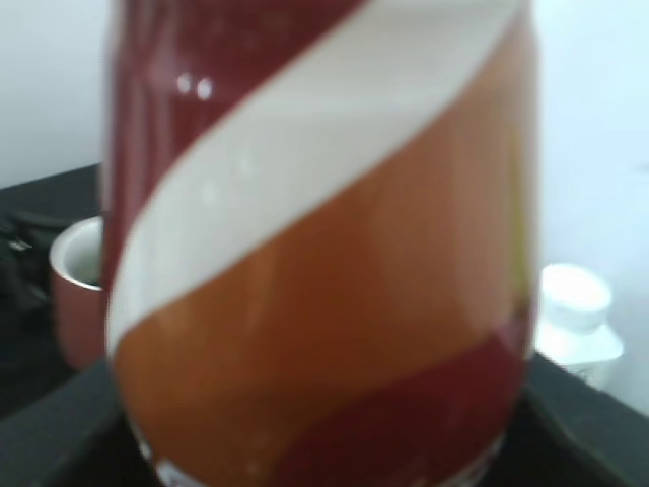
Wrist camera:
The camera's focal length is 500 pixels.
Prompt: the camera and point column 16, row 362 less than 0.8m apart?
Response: yes

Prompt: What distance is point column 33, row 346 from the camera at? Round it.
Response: 32cm

